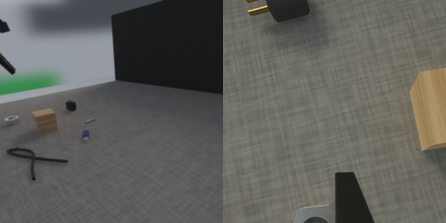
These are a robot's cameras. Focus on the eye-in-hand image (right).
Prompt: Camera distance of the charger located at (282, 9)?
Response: 27.0 centimetres

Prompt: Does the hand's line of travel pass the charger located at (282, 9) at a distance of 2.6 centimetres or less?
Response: no

